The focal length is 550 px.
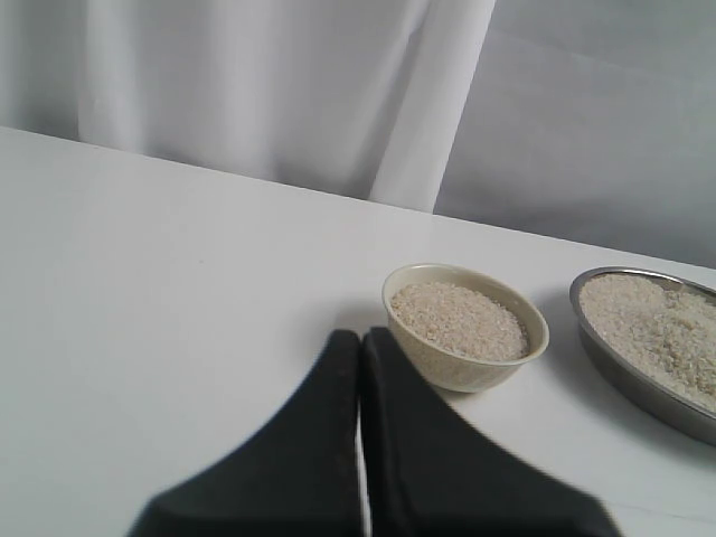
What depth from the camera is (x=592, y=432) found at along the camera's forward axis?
1.304 ft

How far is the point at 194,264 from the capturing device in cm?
49.3

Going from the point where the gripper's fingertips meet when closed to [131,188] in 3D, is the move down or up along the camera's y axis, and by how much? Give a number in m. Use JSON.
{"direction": "up", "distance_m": 0.092}

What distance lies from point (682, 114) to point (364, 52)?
1.274ft

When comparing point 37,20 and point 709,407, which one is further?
point 37,20

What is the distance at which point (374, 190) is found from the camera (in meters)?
0.71

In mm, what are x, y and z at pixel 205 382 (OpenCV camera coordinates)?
(-101, 93, 371)

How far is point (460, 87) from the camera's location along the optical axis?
0.62 m

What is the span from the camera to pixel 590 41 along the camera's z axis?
623 millimetres

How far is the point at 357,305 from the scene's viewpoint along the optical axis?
483 millimetres

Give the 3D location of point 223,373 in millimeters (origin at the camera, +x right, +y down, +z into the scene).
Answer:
(-92, 89, 382)

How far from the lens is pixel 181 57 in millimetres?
637

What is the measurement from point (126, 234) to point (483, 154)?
17.00 inches

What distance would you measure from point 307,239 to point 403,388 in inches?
19.14

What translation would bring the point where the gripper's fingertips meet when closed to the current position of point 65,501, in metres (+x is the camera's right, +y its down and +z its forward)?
(-0.151, 0.101, 0.167)

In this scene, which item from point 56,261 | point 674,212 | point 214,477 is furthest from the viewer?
point 674,212

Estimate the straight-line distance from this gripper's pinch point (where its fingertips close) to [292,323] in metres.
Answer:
0.33

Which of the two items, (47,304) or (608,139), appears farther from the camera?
(608,139)

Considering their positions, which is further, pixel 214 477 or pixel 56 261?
pixel 56 261

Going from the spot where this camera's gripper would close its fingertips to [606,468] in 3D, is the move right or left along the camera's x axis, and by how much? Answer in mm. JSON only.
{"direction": "right", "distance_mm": 165}

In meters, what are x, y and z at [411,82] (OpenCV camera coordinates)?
(0.063, -0.185, 0.632)

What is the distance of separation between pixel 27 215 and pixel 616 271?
1.853 ft

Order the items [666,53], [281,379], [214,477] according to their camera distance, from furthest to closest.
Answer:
[666,53], [281,379], [214,477]

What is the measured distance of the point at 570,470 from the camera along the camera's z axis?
36.2 centimetres

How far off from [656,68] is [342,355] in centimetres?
67.2

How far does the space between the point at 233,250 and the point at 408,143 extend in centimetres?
25.9

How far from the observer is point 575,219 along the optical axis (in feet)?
2.45
